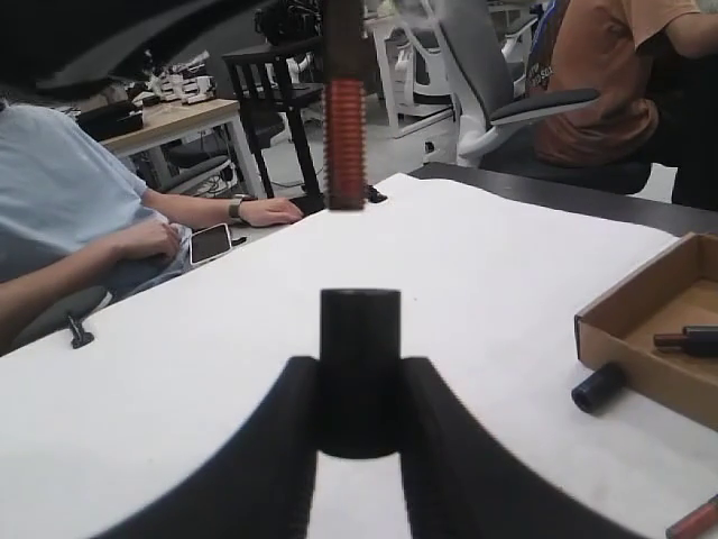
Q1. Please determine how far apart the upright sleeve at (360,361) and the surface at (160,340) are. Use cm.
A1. 49.0 centimetres

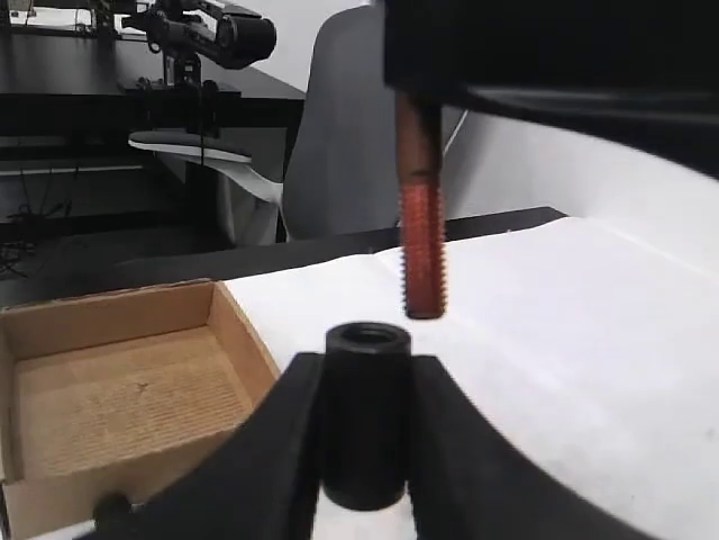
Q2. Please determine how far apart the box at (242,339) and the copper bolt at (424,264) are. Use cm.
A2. 31.7 centimetres

